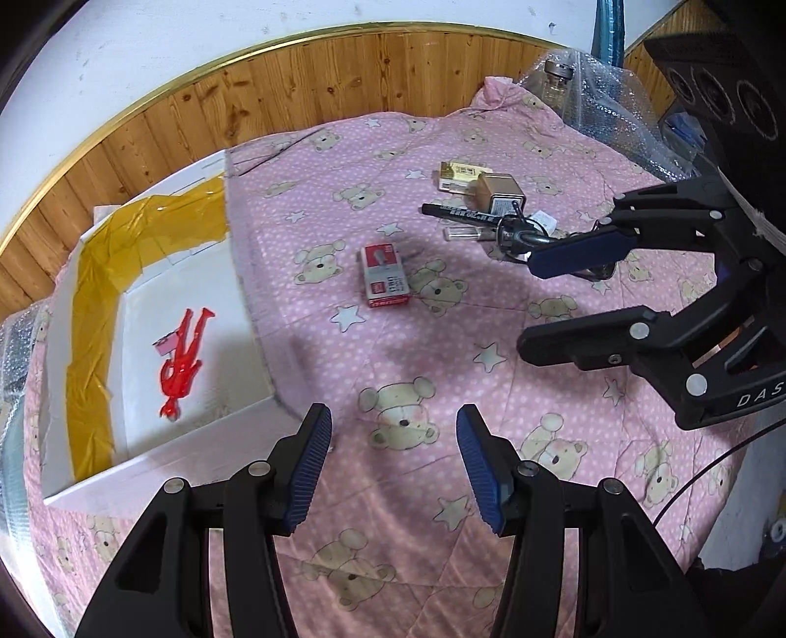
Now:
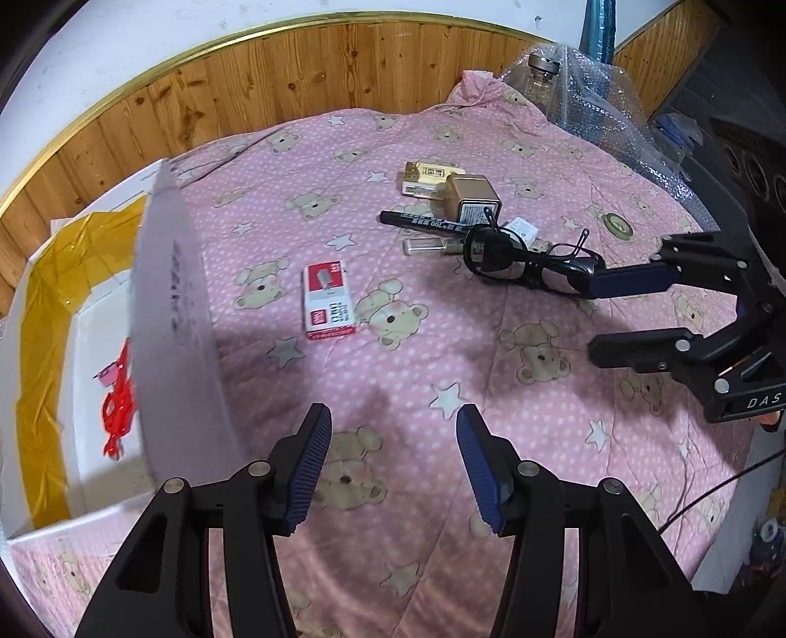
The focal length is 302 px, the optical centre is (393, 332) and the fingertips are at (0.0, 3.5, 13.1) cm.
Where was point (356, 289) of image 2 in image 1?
[406, 267]
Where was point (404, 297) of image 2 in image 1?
[447, 274]
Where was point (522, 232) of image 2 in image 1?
[544, 223]
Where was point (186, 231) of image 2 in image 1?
[242, 217]
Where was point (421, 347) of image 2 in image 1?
[464, 314]
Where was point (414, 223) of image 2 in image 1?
[452, 214]
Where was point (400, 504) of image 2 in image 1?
[451, 443]
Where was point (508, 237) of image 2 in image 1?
[532, 227]
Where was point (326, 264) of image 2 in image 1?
[381, 246]
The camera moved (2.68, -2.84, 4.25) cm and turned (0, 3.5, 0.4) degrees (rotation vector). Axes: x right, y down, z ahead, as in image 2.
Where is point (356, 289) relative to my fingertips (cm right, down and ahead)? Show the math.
Same point in image 1: (406, 267)
Lens distortion: small
Without the rotation = (406, 267) rotated by (0, -3.5, -0.4) degrees = (387, 267)
Shift in x = 387 − 356 = 31 px
Pixels from centre = 387 − 393 = -6 px
Depth = (focal length × move right − pixels from centre × move ahead) ÷ shift = (302 × 2.68 − (-6) × 4.25) ÷ 31 = (809.36 − (-25.5)) ÷ 31 = 834.86 ÷ 31 = 26.9 cm
Right of the camera = (x − centre x) × depth ÷ focal length = (356 − 393) × 26.9 ÷ 302 = -3.3 cm
Down from the camera = (y − centre y) × depth ÷ focal length = (289 − 332) × 26.9 ÷ 302 = -3.8 cm
Offset = (right, down, depth) − fingertips = (-3.3, -3.8, 26.9) − (0.0, 3.5, 13.1) = (-3.3, -7.3, 13.8) cm
Between the fingers? no
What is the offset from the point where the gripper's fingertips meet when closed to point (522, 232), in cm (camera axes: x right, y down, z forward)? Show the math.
Same point in image 1: (544, 223)
Lens distortion: too large to triangulate
Estimated depth ≈ 27.7 cm
Right of the camera ≈ 13.2 cm
Down from the camera ≈ -10.2 cm
Offset = (right, down, depth) − fingertips = (13.2, -10.2, 27.7) − (0.0, 3.5, 13.1) = (13.2, -13.7, 14.6) cm
Between the fingers? no
